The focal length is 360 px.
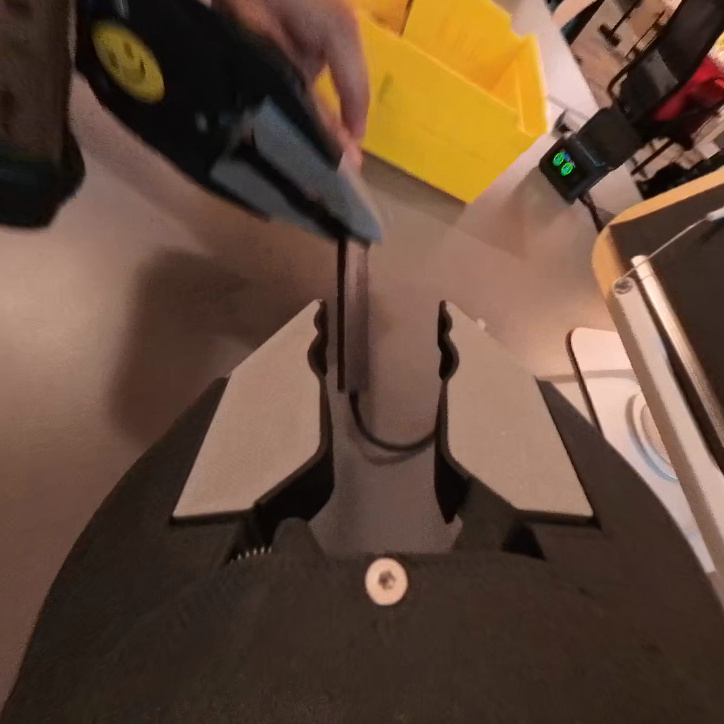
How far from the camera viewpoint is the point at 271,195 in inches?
7.77

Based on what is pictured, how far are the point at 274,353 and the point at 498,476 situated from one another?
0.219 ft

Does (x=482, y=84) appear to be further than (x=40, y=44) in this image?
Yes

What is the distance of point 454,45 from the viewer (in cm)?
39.2

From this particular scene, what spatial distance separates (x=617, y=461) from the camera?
0.070 metres

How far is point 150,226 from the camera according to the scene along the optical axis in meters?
0.236

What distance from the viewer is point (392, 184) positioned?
1.126 feet

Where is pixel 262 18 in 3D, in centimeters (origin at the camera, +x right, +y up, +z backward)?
(-4.4, 15.5, -15.2)

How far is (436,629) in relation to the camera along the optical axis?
0.155 ft

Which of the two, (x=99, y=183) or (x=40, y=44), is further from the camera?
(x=99, y=183)

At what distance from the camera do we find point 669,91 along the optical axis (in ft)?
5.625

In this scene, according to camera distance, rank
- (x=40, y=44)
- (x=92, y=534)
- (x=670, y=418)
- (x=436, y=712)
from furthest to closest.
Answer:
1. (x=670, y=418)
2. (x=40, y=44)
3. (x=92, y=534)
4. (x=436, y=712)

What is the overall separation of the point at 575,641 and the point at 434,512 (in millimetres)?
199

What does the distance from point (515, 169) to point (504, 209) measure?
9.8 centimetres

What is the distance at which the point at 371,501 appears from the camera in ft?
0.730

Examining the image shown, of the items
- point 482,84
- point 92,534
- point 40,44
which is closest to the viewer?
point 92,534

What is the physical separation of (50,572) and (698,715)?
0.701 ft

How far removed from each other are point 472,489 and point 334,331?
196 mm

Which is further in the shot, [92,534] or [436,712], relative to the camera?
[92,534]

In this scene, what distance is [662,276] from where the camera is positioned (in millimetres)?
250

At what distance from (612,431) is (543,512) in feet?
1.066

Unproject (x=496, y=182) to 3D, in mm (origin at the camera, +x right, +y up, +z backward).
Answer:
(170, 226, -417)

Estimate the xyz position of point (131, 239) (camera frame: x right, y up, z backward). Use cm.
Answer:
(-14.4, 7.9, -22.8)
